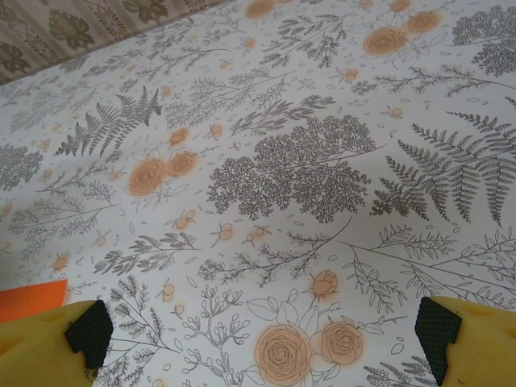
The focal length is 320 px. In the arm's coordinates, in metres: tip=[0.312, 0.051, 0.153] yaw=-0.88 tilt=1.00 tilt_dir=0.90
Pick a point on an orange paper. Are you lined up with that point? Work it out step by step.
Orange paper: at (20, 302)
Spot straight below the gripper: (329, 347)
Offset right in the image ≈ -0.295 m
Offset up in the image ≈ 0.051 m
Image right, in the arm's axes = (cos(yaw), sin(yaw)) = (cos(-0.88), sin(-0.88)) = (0.637, -0.771)
Image up, in the arm's axes = (-sin(yaw), cos(yaw)) = (0.771, 0.637)
Move = offset right × image right + offset up × image up = -0.295 × (0.637, -0.771) + 0.051 × (0.771, 0.637) = (-0.149, 0.260) m
Goal = tip + move = (0.312, 0.051) + (-0.149, 0.260) = (0.163, 0.311) m
Length of the move = √((-0.149)² + 0.260²) = 0.300 m
Lined up (within 0.02 m)? 0.300 ≥ 0.02, so no
